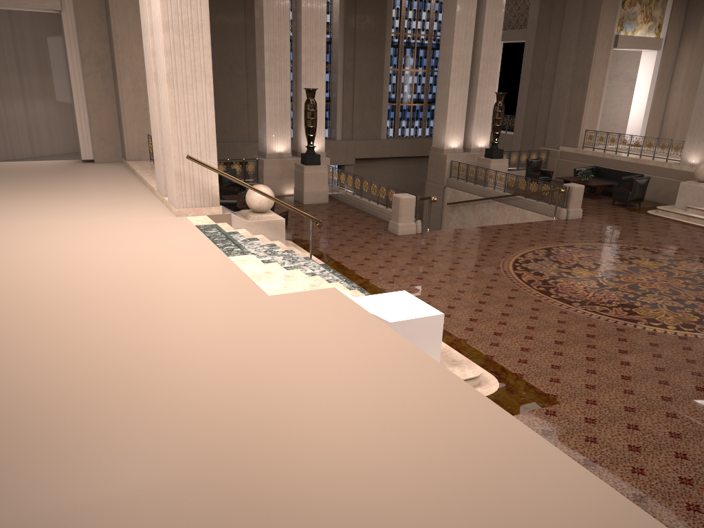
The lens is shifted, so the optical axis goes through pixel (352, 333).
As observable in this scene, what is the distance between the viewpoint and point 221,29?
20.9 metres

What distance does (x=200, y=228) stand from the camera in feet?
29.4

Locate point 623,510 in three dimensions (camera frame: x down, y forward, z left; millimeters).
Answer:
(977, 3343, -1497)

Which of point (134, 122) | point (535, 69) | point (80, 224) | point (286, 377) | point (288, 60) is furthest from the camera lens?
point (535, 69)

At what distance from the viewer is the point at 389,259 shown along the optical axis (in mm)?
11239

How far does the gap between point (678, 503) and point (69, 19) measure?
1487cm

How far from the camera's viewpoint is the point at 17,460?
11.8ft

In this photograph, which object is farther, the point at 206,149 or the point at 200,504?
the point at 206,149

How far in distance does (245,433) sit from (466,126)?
691 inches

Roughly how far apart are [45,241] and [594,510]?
7500 millimetres

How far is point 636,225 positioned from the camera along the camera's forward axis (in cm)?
1463

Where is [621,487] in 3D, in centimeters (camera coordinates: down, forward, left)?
(130, 511, -227)

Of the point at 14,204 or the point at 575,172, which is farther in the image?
the point at 575,172

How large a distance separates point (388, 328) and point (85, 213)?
251 inches

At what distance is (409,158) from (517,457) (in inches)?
950

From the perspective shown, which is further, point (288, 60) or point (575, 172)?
point (575, 172)

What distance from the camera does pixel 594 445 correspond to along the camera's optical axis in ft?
18.7

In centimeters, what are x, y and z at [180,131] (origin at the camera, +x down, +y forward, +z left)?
(-307, 920, 260)

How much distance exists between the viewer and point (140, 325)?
5.53 metres

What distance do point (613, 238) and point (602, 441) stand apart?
29.0ft

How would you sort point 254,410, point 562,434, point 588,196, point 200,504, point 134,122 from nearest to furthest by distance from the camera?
1. point 200,504
2. point 254,410
3. point 562,434
4. point 134,122
5. point 588,196

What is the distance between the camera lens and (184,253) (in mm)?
7739

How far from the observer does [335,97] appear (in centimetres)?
2387
